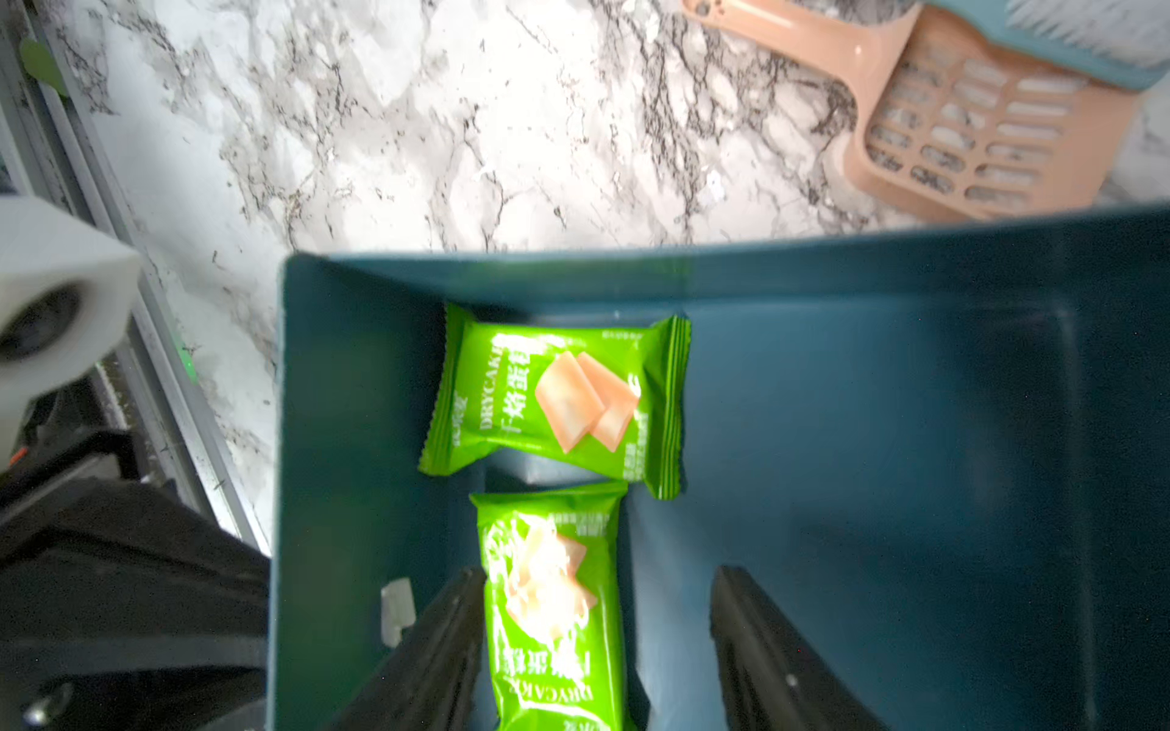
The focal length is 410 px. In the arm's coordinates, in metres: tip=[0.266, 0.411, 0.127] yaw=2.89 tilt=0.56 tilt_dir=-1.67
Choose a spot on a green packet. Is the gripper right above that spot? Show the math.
Green packet: at (570, 394)
Going straight down, the gripper lands at: (600, 548)
Offset right in the picture ≈ -0.009 m
Offset up in the picture ≈ 0.044 m
Picture right, in the arm's axes = (cos(yaw), sin(yaw)) = (cos(2.89), sin(2.89)) = (-0.969, 0.249)
Picture up, in the arm's axes = (-sin(yaw), cos(yaw)) = (-0.249, -0.969)
Move = offset right × picture right + offset up × picture up = -0.009 × (-0.969, 0.249) + 0.044 × (-0.249, -0.969) = (-0.002, -0.045) m
Target = tip + move = (0.266, 0.411) + (-0.002, -0.045) = (0.264, 0.366) m
Distance to move = √((-0.002)² + (-0.045)²) = 0.045 m
Lined up (within 0.02 m)? 0.045 ≥ 0.02, so no
